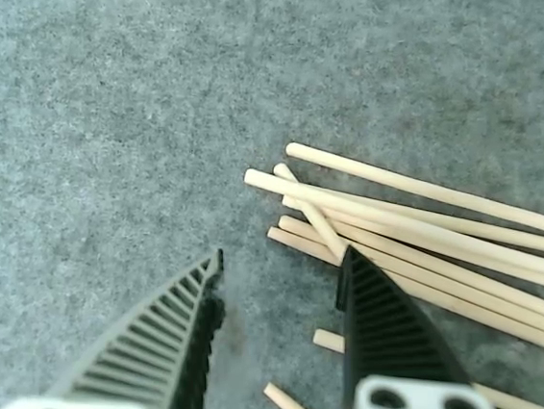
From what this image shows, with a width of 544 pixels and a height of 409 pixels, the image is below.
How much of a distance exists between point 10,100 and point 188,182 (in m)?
0.071

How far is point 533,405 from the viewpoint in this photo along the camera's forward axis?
14.7cm

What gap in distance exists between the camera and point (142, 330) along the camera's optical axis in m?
0.096

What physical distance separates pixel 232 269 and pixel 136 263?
0.113 ft

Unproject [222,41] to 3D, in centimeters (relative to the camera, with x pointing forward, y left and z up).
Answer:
(16.0, 1.8, 5.9)

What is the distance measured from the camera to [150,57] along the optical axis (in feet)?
0.520

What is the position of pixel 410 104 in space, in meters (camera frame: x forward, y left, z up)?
(0.160, -0.050, 0.036)

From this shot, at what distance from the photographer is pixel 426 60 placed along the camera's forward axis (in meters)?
0.160

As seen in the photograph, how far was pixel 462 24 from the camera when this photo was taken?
0.533 ft

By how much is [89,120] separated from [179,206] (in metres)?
0.045

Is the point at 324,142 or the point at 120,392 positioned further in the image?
the point at 324,142

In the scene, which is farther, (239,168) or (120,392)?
(239,168)

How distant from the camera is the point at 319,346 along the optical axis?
0.156 meters

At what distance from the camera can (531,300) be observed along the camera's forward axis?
0.146 metres

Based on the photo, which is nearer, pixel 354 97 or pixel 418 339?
pixel 418 339

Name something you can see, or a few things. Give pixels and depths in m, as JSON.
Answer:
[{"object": "chopsticks", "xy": [428, 222], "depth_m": 0.149}, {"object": "grey mat", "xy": [111, 89], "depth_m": 0.158}]

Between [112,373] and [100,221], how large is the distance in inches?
3.22

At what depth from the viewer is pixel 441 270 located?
14.8 cm
